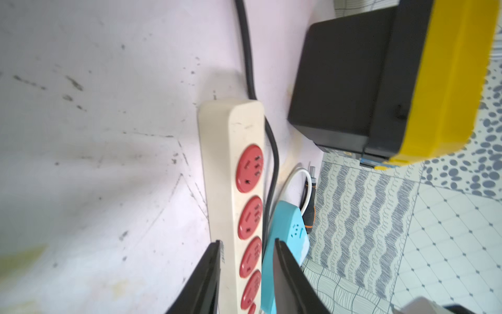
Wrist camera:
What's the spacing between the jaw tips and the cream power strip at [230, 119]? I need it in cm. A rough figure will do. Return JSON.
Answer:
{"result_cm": 7}
